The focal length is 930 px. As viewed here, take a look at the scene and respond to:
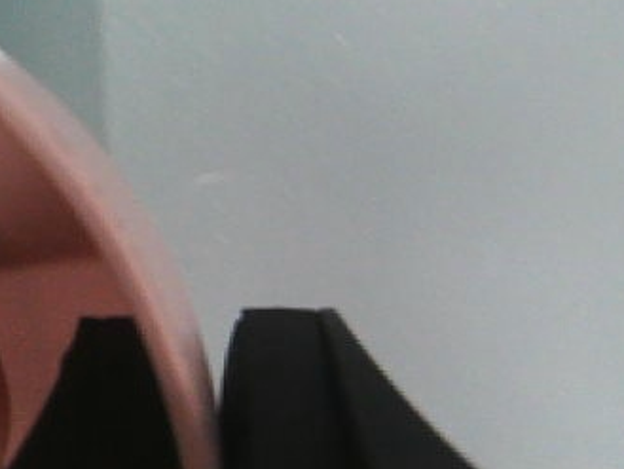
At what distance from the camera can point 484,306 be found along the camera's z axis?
0.821 feet

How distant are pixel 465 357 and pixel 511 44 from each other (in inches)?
3.21

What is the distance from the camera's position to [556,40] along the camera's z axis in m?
0.248

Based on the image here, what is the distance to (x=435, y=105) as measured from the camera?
0.827 ft

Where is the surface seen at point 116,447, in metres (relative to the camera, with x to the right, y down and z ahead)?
(-0.019, 0.020, 0.090)

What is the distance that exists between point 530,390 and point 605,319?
25mm

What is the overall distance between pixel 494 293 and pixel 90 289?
0.131 meters

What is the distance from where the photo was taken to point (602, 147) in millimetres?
248

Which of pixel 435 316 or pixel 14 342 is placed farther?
pixel 435 316

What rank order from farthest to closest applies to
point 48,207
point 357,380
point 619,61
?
point 619,61, point 48,207, point 357,380

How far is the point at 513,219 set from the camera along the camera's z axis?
0.820ft

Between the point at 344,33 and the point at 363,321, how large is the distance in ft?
0.254

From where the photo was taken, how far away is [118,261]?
198mm

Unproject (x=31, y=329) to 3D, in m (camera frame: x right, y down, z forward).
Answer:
(-0.045, 0.015, 0.149)

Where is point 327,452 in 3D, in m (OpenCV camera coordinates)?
(0.001, 0.020, 0.093)

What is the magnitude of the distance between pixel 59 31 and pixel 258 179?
7.4cm

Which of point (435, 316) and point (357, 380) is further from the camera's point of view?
point (435, 316)

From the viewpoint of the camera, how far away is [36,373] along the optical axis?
14.9 centimetres

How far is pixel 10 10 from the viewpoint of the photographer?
26.5cm

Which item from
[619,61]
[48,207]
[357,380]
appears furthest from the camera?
[619,61]

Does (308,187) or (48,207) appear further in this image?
(308,187)

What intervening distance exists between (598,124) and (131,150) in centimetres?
12.4

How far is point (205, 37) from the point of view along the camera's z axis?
0.259 metres
